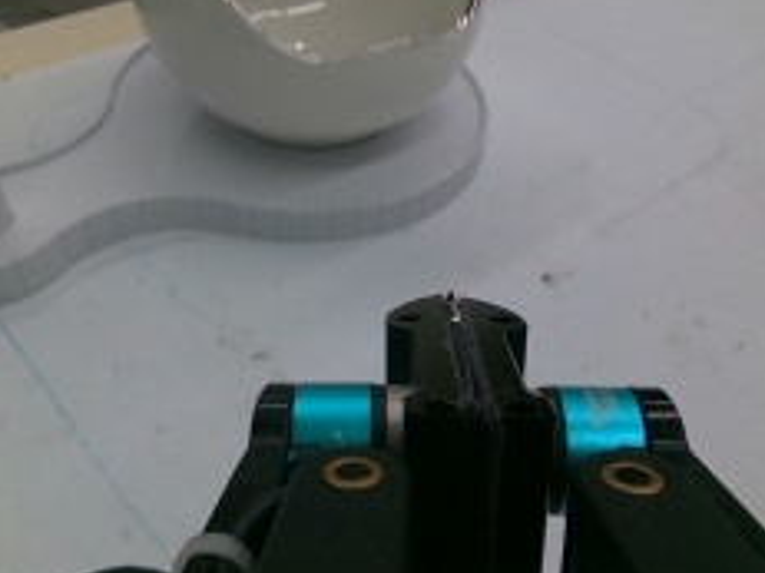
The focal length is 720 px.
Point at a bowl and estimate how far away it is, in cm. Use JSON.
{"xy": [309, 21], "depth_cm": 32.5}
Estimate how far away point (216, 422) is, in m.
0.224
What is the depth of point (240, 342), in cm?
24.6
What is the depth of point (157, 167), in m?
0.284
